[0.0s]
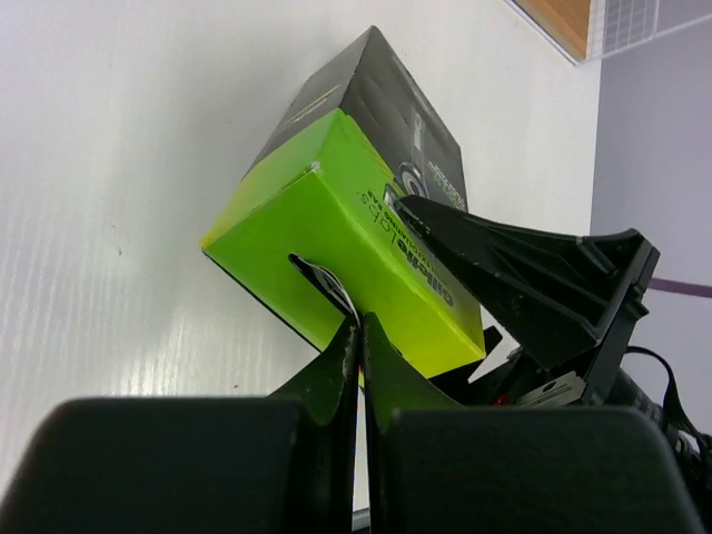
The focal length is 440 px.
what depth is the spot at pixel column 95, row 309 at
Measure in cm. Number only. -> 20.7
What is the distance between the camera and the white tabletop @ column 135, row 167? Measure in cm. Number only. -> 21.7
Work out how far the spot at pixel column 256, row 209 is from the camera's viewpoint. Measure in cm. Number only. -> 12.7
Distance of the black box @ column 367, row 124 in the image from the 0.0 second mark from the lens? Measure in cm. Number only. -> 16.9
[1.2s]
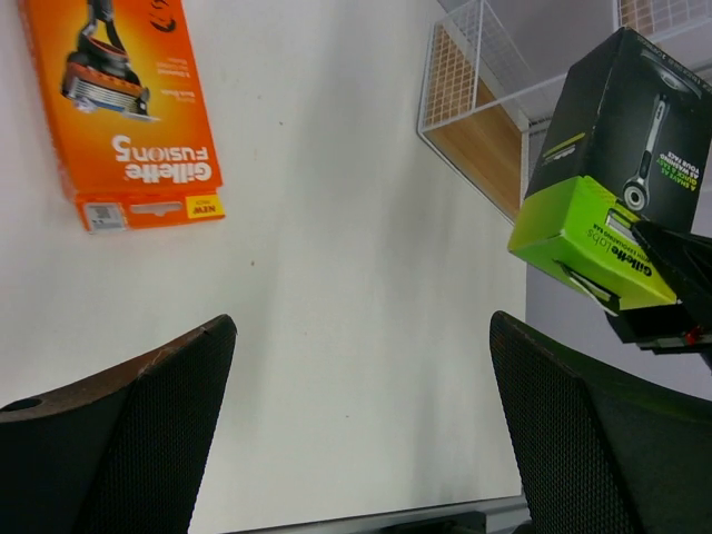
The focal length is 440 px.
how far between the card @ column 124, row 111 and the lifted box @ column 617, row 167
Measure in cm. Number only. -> 32.5
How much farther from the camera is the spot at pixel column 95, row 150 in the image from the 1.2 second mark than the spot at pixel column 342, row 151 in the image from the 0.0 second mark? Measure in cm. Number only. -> 12.5
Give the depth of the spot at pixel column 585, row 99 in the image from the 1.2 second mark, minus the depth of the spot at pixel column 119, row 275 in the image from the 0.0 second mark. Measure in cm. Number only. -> 9.5
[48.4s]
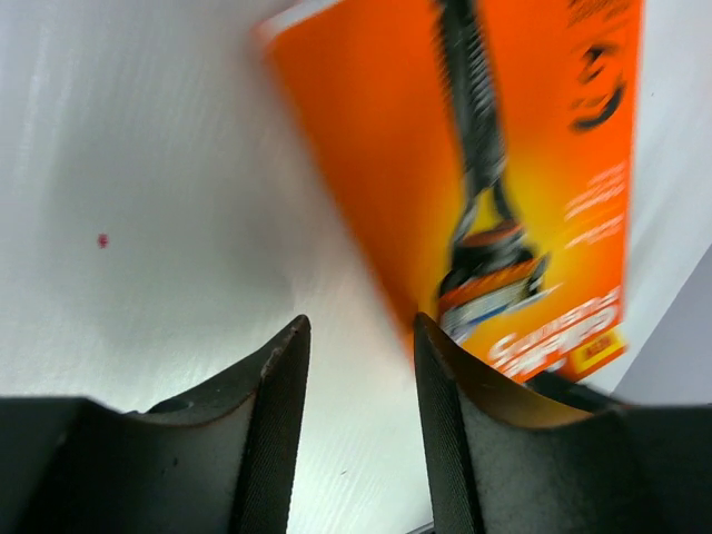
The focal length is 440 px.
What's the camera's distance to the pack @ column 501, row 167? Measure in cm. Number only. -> 13.4
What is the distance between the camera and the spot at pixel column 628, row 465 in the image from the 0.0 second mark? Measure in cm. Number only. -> 3.1
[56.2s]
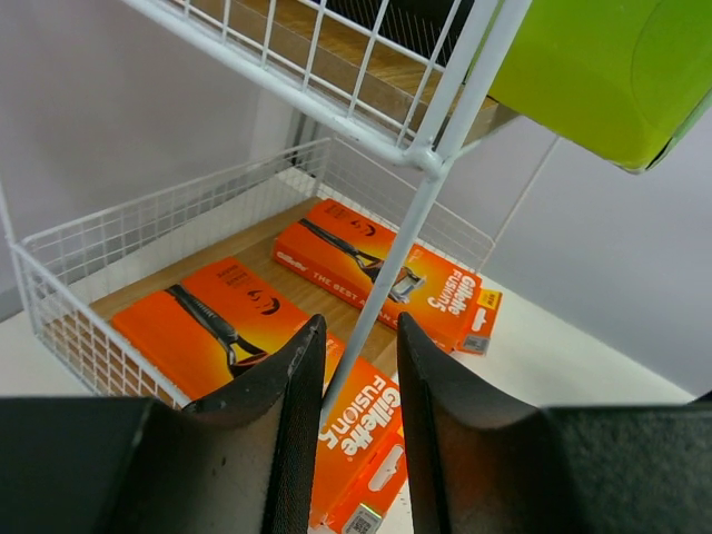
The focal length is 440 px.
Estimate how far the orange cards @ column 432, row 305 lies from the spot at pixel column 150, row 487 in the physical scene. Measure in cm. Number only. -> 34.3
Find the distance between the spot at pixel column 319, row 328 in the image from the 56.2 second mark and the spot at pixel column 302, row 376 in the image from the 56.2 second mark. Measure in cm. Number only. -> 3.7
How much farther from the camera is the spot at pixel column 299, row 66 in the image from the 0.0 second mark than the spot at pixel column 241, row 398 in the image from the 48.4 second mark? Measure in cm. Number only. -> 19.4
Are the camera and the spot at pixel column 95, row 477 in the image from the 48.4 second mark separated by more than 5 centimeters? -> No.
